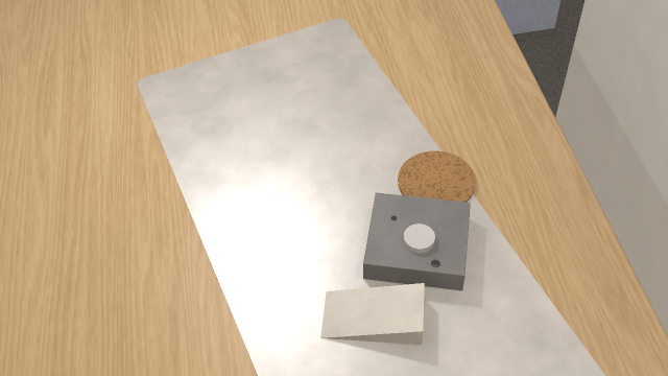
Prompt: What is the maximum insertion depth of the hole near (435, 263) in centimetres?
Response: 0.8

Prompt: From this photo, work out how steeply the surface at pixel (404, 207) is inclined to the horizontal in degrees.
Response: 0

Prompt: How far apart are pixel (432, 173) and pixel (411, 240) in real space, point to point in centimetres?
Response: 13.4

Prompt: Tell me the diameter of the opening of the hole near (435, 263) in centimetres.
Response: 1.0

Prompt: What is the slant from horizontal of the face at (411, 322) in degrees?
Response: 15

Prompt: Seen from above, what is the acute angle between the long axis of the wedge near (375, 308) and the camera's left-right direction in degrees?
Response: 5

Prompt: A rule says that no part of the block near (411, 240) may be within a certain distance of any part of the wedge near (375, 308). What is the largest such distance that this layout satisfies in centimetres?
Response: 1.4

